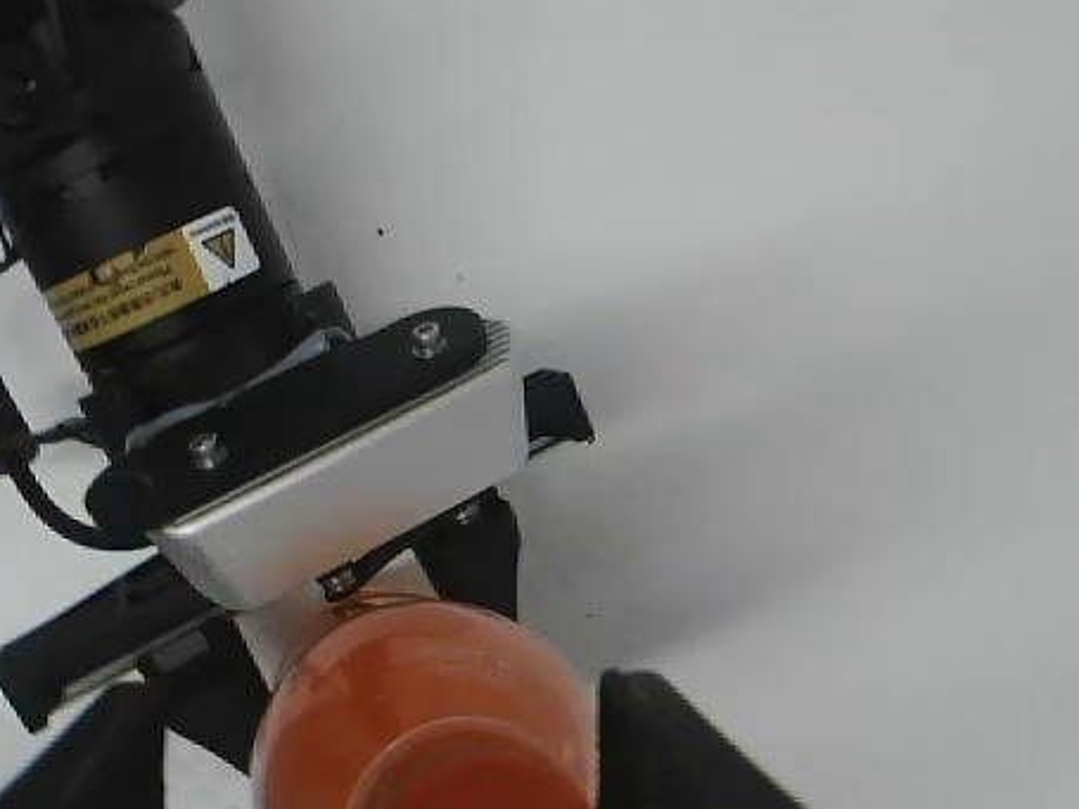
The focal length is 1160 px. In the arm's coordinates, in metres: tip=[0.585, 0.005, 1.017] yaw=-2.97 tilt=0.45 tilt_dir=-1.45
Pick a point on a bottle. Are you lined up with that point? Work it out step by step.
Bottle: at (425, 750)
Going straight down, the gripper lands at: (386, 749)
Gap right in the image ~ 0.004 m
Gap up in the image ~ 0.000 m
Image right, in the arm's axes = (cos(yaw), sin(yaw)) = (cos(-2.97), sin(-2.97)) = (-0.985, -0.171)
Image up, in the arm's axes = (-sin(yaw), cos(yaw)) = (0.171, -0.985)
Move = gap right * image right + gap up * image up = 0.004 * (-0.985, -0.171) + 0.000 * (0.171, -0.985) = (-0.004, -0.001) m
Goal = tip + move = (0.585, 0.005) + (-0.004, -0.001) = (0.581, 0.004) m
Length of the move = sqrt((-0.004)**2 + (-0.001)**2) = 0.004 m
Lined up (within 0.02 m)? 0.004 < 0.02, so yes
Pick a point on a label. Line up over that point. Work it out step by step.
Label: at (209, 255)
Going straight down, the gripper lands at: (386, 749)
Gap right in the image ~ -0.033 m
Gap up in the image ~ 0.087 m
Image right, in the arm's axes = (cos(yaw), sin(yaw)) = (cos(-2.97), sin(-2.97)) = (-0.985, -0.171)
Image up, in the arm's axes = (-sin(yaw), cos(yaw)) = (0.171, -0.985)
Move = gap right * image right + gap up * image up = -0.033 * (-0.985, -0.171) + 0.087 * (0.171, -0.985) = (0.047, -0.080) m
Goal = tip + move = (0.585, 0.005) + (0.047, -0.080) = (0.632, -0.075) m
Length of the move = sqrt(0.047**2 + (-0.080)**2) = 0.093 m
Lined up before moving (within 0.02 m)? 0.093 >= 0.02, so no
